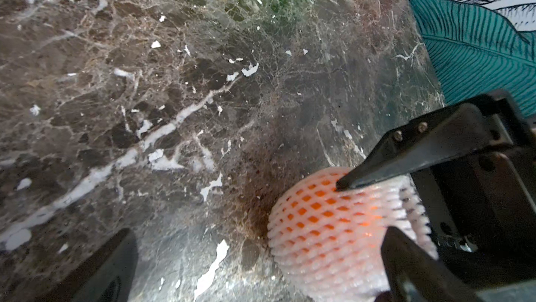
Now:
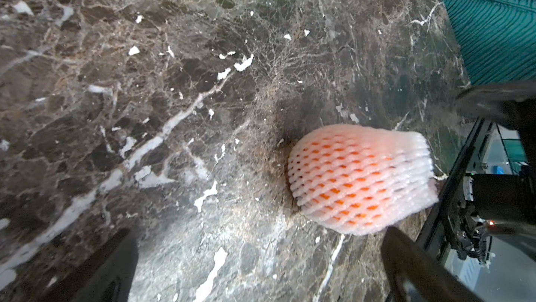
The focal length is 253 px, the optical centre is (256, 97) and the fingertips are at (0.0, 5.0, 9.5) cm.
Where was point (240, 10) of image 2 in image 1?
[248, 24]
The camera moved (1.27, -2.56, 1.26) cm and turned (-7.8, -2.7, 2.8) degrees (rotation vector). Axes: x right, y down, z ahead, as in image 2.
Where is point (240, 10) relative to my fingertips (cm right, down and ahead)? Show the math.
Same point in image 1: (248, 24)
Lens distortion: small
Corrected for the turn = (248, 24) rotated by (7.8, 2.7, -2.8) degrees = (255, -15)
Parallax in y = -15 - 10 = -25 px
Pixels from centre = -15 - 97 = -112 px
Depth = (focal length * move down - pixels from centre * move ahead) / parallax = (253 * (-2.56) - (-112) * 1.26) / (-25) = (-647.68 - (-141.12)) / (-25) = -506.56 / (-25) = 20.3 cm
Right of the camera: about -1.3 cm
Down from the camera: about -6.5 cm
Offset = (right, down, depth) - fingertips = (-1.3, -6.5, 20.3) - (0.0, 5.0, 9.5) = (-1.3, -11.5, 10.8) cm
Between the fingers? no
